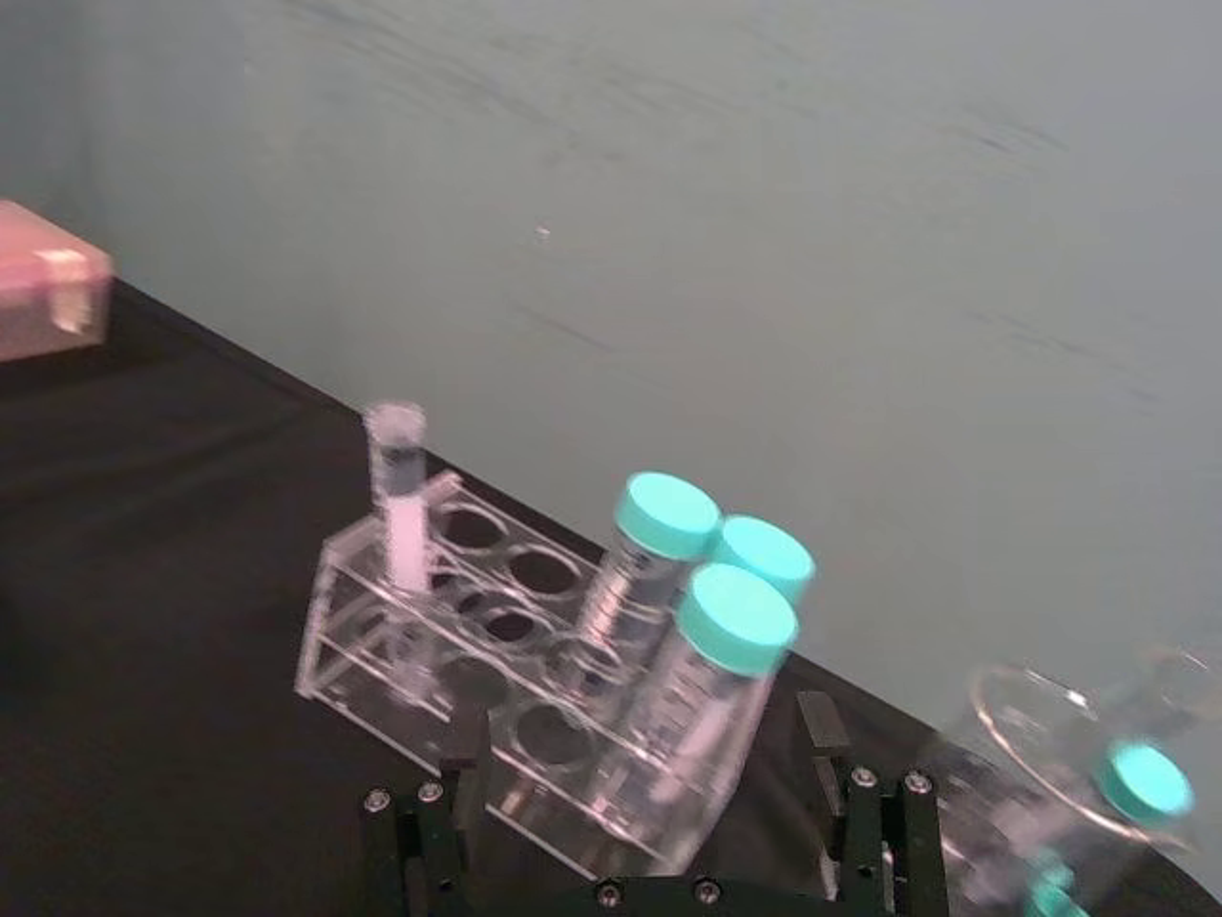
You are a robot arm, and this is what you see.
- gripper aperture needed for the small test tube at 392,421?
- 1.8 cm.
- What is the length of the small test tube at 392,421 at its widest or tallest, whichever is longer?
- 6.5 cm.
